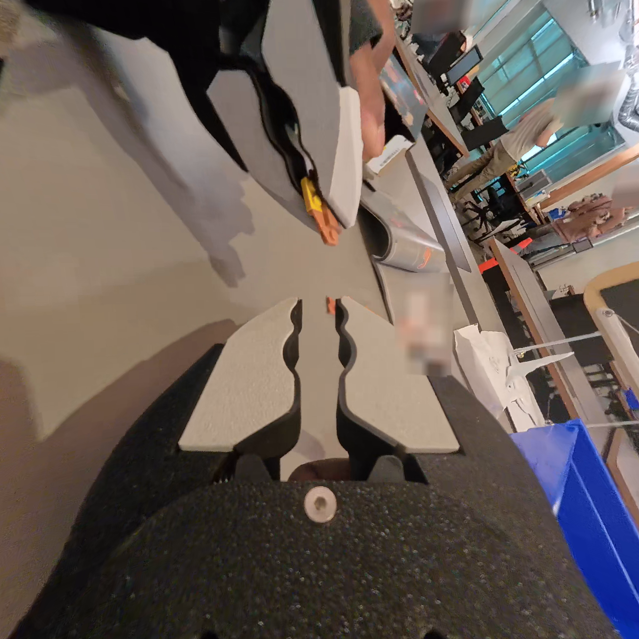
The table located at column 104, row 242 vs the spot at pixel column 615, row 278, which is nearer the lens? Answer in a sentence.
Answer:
Between the table located at column 104, row 242 and the spot at pixel column 615, row 278, the one more in the foreground is the table located at column 104, row 242.
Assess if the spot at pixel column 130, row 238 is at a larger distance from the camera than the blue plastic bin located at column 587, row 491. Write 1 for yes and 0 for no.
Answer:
0
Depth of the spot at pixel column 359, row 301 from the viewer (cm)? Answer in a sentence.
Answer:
Relative to the camera, the spot at pixel column 359, row 301 sits at a depth of 29.8 cm.
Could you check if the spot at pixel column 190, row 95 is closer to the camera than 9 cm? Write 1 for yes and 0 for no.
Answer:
0
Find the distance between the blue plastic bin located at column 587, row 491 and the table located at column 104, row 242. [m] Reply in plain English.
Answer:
Straight-line distance, the blue plastic bin located at column 587, row 491 to the table located at column 104, row 242: 0.511 m.
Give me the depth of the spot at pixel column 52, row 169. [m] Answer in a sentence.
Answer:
The spot at pixel column 52, row 169 sits 0.155 m from the camera.
